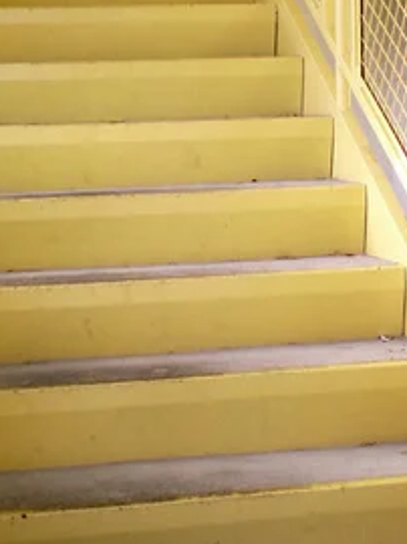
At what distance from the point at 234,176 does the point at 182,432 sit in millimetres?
1029

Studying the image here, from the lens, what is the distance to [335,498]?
2568mm

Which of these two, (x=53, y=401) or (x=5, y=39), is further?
(x=5, y=39)

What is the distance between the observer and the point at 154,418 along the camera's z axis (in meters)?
2.76

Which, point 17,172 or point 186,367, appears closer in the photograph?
point 186,367

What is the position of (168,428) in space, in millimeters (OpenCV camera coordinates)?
(-81, 359, 2773)

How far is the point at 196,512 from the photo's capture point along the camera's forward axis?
251cm

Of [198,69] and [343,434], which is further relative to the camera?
[198,69]

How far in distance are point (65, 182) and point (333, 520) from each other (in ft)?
4.52

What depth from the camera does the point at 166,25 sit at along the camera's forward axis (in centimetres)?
399

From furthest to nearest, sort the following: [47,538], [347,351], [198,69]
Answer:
[198,69]
[347,351]
[47,538]

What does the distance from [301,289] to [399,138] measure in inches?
19.4

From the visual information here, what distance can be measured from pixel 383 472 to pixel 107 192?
1.20 metres

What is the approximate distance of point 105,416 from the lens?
2731mm

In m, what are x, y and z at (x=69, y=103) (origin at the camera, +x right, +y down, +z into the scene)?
(-0.42, -0.53, 3.71)

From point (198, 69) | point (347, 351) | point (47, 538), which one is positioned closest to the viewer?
point (47, 538)

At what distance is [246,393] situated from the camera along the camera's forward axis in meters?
2.78

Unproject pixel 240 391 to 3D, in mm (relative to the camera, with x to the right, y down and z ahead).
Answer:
(87, 277, 2777)

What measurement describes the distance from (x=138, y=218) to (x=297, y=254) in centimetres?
46

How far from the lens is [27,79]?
369cm

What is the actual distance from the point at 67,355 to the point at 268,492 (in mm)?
691

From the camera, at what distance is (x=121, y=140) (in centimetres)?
348

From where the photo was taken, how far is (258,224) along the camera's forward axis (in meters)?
3.31
